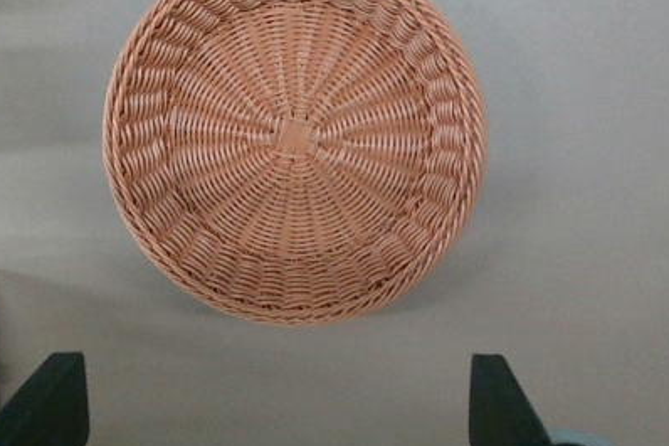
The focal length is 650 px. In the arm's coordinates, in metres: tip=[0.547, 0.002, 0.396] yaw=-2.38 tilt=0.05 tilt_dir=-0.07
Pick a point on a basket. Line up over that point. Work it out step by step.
Basket: at (294, 133)
Where the gripper would land: (330, 158)
Gap right in the image ≈ -0.030 m
Gap up in the image ≈ 0.021 m
Image right, in the arm's axes = (cos(yaw), sin(yaw)) = (cos(-2.38), sin(-2.38)) = (-0.724, -0.690)
Image up, in the arm's axes = (-sin(yaw), cos(yaw)) = (0.690, -0.724)
Move = gap right × image right + gap up × image up = -0.030 × (-0.724, -0.690) + 0.021 × (0.690, -0.724) = (0.036, 0.005) m
Target = tip + move = (0.547, 0.002) + (0.036, 0.005) = (0.583, 0.007) m
Distance to move = √(0.036² + 0.005²) = 0.036 m
Lined up before moving (within 0.02 m)? 0.036 ≥ 0.02, so no
